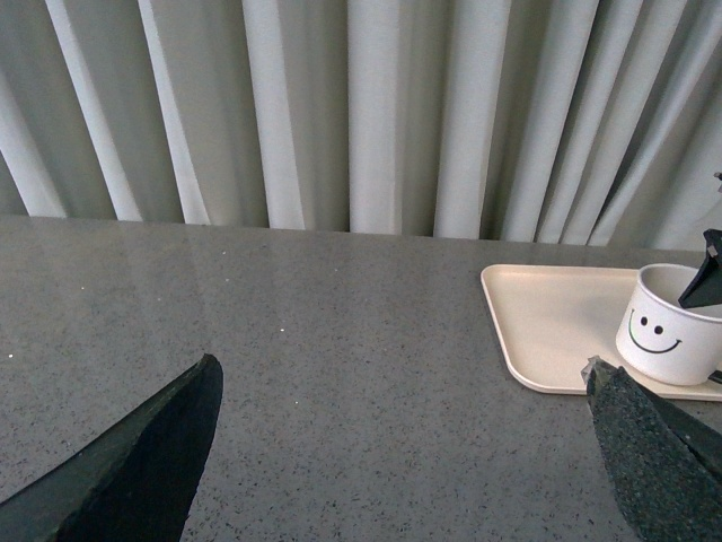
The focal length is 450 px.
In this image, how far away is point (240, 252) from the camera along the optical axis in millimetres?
646

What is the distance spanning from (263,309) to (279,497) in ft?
0.789

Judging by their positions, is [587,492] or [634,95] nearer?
[587,492]

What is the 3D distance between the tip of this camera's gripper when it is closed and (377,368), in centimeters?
34.6

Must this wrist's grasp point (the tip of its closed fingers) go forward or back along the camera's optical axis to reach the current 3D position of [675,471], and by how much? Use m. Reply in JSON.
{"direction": "back", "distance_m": 0.027}

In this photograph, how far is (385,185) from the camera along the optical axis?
0.657m

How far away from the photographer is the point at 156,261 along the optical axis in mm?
621

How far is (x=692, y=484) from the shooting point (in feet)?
0.234

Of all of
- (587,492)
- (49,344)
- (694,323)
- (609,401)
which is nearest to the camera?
(609,401)

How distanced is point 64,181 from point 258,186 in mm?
318

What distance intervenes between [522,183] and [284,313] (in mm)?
381

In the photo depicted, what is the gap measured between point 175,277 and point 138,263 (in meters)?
0.072

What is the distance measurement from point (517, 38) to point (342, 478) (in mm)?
539

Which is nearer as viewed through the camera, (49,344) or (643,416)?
(643,416)

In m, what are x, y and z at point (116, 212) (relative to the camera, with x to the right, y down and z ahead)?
(-0.397, -0.106, 0.730)

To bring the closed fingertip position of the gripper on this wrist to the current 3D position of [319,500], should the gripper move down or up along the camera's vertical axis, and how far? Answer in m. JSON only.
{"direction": "down", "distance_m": 0.139}

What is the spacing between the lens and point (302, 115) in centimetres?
61.4

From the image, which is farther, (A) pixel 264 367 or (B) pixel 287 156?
(B) pixel 287 156

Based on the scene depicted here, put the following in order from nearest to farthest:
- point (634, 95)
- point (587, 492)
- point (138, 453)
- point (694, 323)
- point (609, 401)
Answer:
point (138, 453) → point (609, 401) → point (587, 492) → point (694, 323) → point (634, 95)

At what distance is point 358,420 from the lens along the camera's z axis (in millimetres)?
386

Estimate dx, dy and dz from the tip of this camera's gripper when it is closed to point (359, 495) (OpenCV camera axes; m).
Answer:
(-0.010, 0.137, 0.225)

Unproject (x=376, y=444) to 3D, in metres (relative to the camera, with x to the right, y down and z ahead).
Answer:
(0.013, 0.135, 0.364)

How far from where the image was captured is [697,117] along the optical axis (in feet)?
1.907

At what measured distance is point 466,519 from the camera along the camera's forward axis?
1.024ft

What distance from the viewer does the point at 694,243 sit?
0.668m

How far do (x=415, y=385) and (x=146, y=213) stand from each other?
54.3cm

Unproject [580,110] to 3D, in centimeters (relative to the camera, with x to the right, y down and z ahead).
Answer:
(27.7, -21.1, 56.2)
